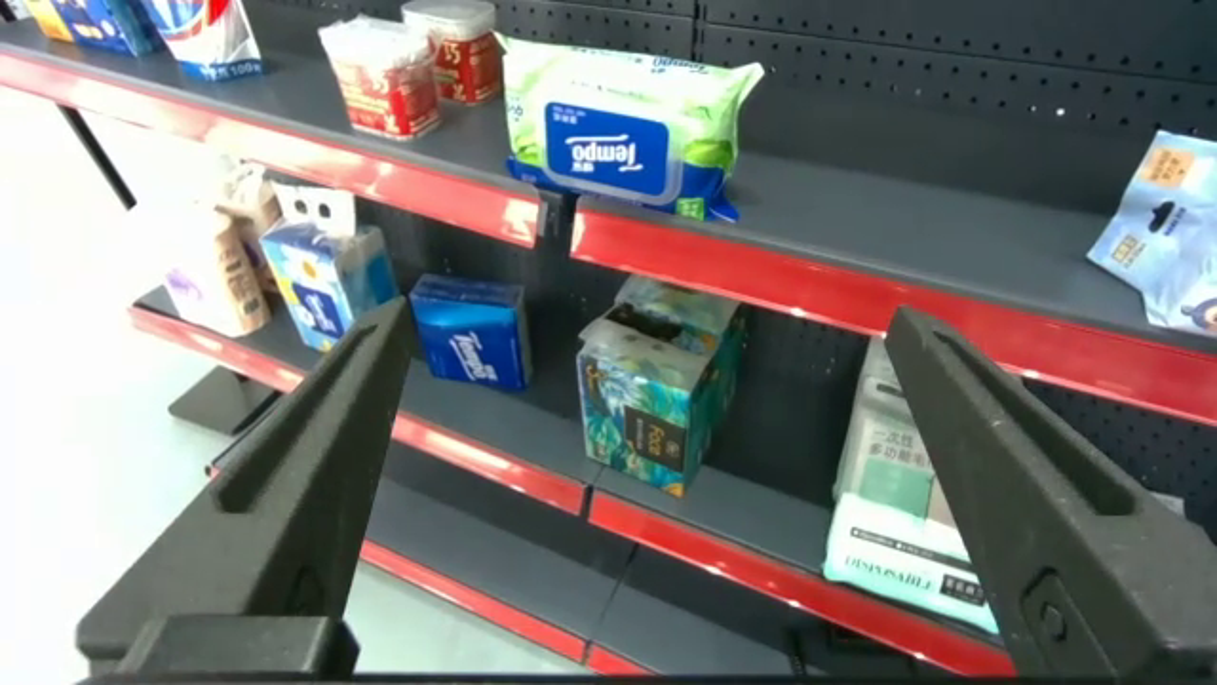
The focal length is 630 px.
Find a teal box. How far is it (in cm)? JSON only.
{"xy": [331, 269], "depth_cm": 82.5}
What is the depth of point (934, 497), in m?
0.66
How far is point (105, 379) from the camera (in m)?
1.87
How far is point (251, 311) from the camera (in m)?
1.03
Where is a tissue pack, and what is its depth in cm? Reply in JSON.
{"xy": [470, 320], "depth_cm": 81.6}
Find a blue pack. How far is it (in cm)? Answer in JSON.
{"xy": [1155, 248], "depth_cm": 38.9}
